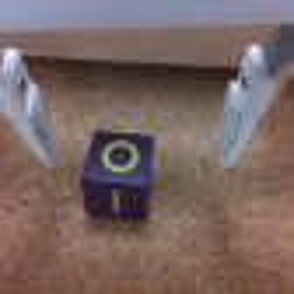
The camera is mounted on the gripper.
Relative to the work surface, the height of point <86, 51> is 2 centimeters.
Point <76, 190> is 0 centimeters above the work surface.
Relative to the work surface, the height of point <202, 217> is 0 centimeters.
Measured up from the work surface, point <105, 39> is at 3 centimeters.
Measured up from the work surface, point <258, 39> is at 4 centimeters.
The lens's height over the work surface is 18 centimeters.
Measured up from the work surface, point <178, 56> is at 2 centimeters.
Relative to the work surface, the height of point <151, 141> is 3 centimeters.
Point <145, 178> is 3 centimeters above the work surface.
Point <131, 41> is 3 centimeters above the work surface.
